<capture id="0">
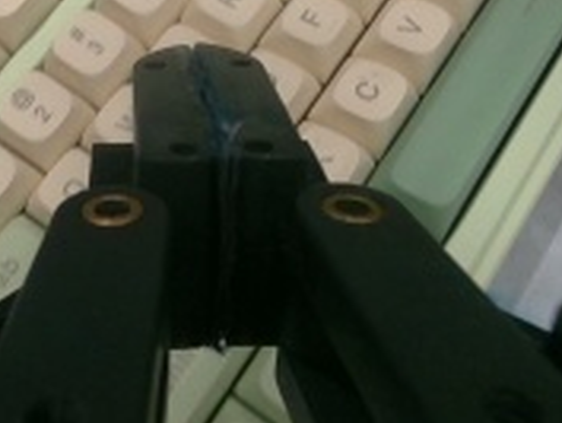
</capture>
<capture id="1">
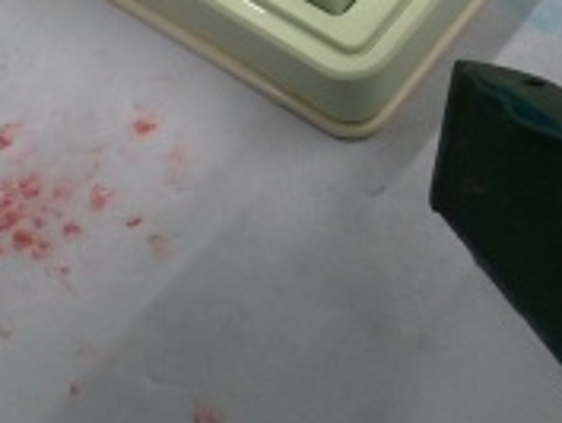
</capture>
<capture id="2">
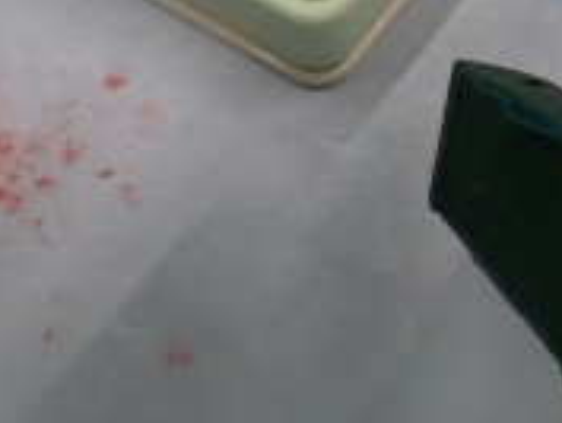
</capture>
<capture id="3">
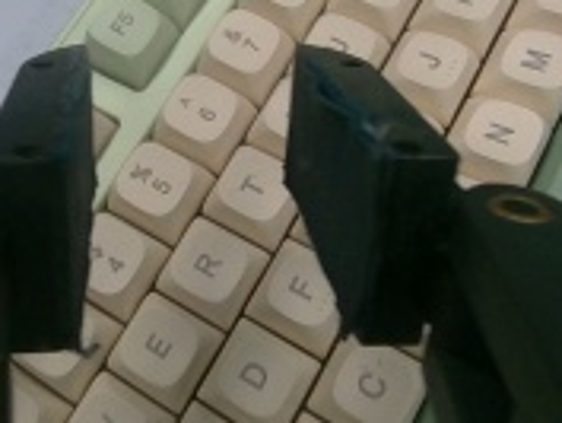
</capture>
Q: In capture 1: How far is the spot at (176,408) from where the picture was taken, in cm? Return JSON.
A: {"result_cm": 11.9}
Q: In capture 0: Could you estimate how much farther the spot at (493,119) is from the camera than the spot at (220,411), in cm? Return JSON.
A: {"result_cm": 2.0}
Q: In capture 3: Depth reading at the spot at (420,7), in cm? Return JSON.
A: {"result_cm": 16.2}
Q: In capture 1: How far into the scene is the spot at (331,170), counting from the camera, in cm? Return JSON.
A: {"result_cm": 13.1}
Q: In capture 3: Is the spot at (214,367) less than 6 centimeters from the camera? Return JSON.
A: {"result": false}
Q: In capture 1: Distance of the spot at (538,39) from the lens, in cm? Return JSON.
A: {"result_cm": 13.6}
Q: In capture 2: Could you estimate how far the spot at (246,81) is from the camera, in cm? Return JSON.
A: {"result_cm": 13.6}
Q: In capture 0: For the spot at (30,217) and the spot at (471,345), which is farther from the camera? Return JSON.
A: {"result": "spot at (30,217)"}
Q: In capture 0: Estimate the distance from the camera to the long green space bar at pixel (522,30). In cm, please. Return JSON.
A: {"result_cm": 15.5}
